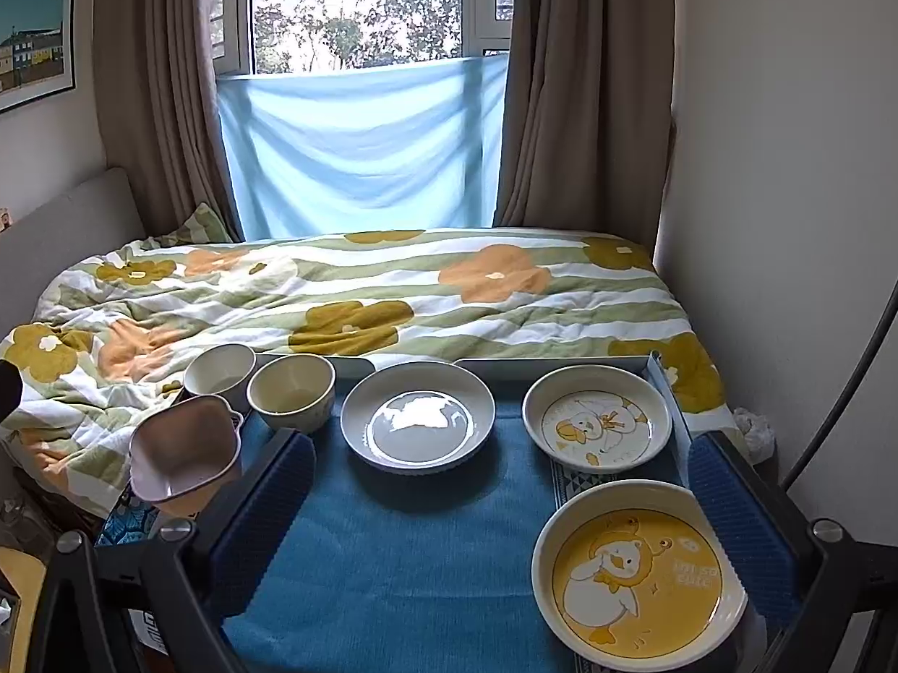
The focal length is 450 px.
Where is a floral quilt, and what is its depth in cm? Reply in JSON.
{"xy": [118, 328], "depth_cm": 88.2}
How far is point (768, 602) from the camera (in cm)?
6.2
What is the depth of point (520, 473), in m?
0.459
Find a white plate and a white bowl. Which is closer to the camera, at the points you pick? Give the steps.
White plate: at (411, 416), depth ≈ 52.3 cm
White bowl: at (628, 596), depth ≈ 31.3 cm
Comparison: 31.3 < 52.3
Closer to the camera: white bowl
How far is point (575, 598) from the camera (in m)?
0.316
